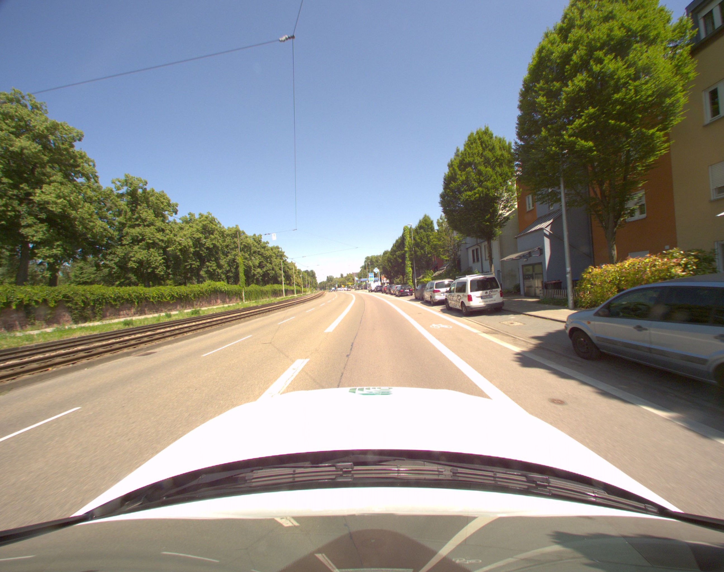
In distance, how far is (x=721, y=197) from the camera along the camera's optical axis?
9.39 metres

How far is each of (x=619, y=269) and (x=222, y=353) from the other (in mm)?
12603

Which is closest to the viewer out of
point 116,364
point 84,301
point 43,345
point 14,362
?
point 116,364

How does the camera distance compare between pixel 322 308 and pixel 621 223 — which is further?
pixel 322 308

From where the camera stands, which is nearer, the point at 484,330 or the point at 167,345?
the point at 484,330

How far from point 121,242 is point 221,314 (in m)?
23.6

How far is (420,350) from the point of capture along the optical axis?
645cm

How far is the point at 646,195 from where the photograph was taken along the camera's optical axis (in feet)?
39.2

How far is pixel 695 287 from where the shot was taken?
3526mm

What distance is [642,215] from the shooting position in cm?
1224

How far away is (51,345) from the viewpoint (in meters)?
11.6

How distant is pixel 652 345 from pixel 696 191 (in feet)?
36.1

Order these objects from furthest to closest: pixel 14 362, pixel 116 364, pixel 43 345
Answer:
pixel 43 345 → pixel 14 362 → pixel 116 364

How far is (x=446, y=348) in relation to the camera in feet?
21.8

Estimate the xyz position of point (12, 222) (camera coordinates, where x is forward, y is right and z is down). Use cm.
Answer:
(1907, -2496, -428)

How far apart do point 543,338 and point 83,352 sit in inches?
582

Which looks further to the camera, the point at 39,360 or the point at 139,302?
the point at 139,302

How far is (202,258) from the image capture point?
1697 inches

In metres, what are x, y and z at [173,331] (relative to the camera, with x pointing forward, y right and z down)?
(13.63, -9.77, 2.36)

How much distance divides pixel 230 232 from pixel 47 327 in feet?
130

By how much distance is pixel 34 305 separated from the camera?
17273mm

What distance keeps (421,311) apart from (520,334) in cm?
765

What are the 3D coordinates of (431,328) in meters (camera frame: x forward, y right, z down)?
(9.72, 2.32, 1.55)
